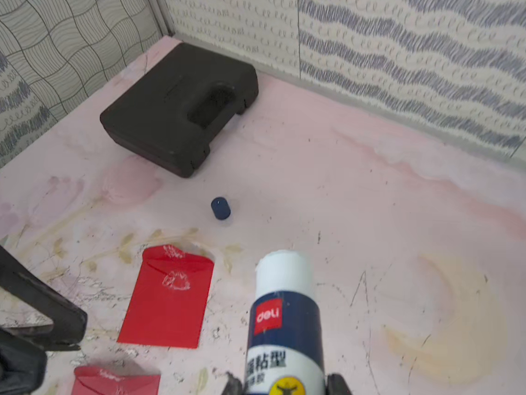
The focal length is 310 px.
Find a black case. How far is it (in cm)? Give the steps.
Pixel: (176, 104)
Edges: (138, 154), (222, 54)
Apparent span = √((222 - 138)² + (154 - 54)²) = 131 px
Physical span ≈ 23.3 cm
Distance from the camera = focal length × physical span / apparent span = 310 × 23.3 / 131 = 55.1 cm
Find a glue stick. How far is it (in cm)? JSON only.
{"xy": [285, 331], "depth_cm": 9.5}
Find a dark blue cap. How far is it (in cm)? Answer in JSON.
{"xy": [219, 209], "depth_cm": 46.8}
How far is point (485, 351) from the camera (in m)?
0.365
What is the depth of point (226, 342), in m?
0.395
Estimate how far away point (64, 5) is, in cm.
60.0
